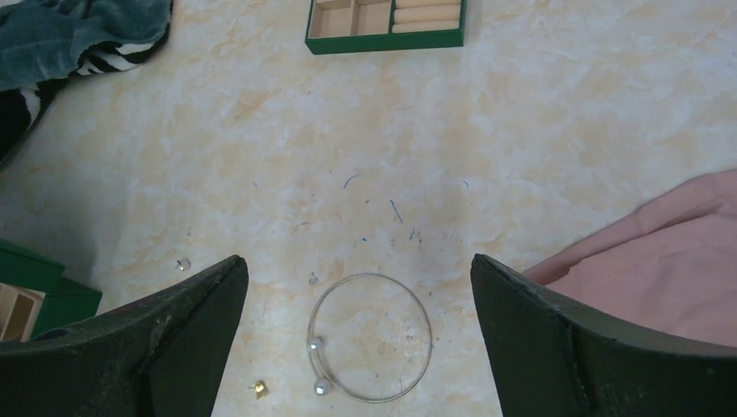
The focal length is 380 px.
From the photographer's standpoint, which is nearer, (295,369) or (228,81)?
(295,369)

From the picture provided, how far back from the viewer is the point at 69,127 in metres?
0.484

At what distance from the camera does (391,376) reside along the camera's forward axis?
0.320m

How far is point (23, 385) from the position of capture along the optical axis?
52 mm

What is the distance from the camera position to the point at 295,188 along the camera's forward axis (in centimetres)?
37.7

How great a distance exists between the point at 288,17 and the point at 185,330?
0.406 meters

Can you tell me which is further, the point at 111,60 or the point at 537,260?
the point at 111,60

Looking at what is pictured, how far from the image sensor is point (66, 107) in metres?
0.492

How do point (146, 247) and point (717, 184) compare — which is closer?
point (717, 184)

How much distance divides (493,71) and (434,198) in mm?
129

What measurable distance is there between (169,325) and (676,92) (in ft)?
1.249

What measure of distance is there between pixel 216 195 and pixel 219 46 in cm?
18.0

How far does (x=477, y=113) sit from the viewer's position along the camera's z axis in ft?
1.113

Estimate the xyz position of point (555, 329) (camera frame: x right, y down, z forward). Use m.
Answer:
(0.042, 0.027, 0.085)

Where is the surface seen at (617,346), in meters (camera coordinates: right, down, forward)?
(0.044, 0.024, 0.065)

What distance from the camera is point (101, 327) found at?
7.7cm

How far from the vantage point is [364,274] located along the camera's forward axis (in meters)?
0.341
